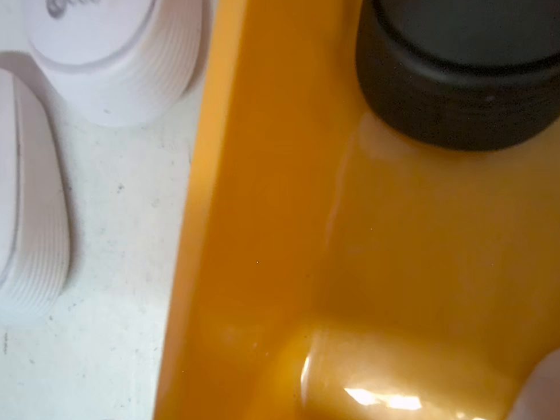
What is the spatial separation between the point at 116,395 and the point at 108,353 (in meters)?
0.018

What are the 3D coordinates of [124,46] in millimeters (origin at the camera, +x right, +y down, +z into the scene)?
(-49, -48, 125)

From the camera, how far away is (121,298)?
16.3 cm

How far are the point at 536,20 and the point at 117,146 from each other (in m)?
0.141

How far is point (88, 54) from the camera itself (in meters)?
0.127

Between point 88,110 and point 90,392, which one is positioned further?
point 90,392

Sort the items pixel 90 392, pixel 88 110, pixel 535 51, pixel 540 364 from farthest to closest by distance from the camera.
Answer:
pixel 90 392, pixel 88 110, pixel 540 364, pixel 535 51

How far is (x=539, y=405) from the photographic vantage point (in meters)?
0.110

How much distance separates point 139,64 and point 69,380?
136 millimetres

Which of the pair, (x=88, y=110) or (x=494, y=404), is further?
(x=88, y=110)

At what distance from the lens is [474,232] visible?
0.374 feet

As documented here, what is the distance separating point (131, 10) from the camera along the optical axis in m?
0.121

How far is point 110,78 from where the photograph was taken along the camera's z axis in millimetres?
132

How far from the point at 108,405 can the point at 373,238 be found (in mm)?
137

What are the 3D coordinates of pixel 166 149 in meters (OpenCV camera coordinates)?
(-0.043, -0.021, 0.149)

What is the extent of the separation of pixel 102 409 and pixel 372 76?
0.559 ft

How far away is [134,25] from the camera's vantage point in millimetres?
122

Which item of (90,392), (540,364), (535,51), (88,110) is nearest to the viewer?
(535,51)

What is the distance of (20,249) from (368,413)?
0.140 meters

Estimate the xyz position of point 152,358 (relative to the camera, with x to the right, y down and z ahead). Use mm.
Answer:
(-53, 58, 160)

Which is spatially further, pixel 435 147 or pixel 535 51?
pixel 435 147

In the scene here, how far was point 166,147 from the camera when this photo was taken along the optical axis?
0.149m

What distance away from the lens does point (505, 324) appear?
11.3 centimetres
